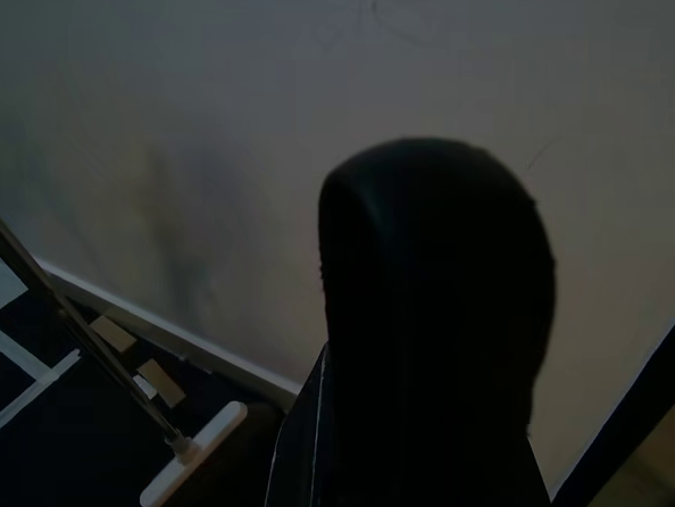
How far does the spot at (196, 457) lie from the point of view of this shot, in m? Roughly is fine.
0.62 m

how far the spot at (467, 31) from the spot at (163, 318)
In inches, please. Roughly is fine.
26 in

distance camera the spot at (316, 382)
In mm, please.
80 mm

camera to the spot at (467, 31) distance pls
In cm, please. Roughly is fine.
27 cm

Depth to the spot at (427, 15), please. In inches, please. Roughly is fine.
11 in

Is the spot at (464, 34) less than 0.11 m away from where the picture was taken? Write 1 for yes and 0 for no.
0

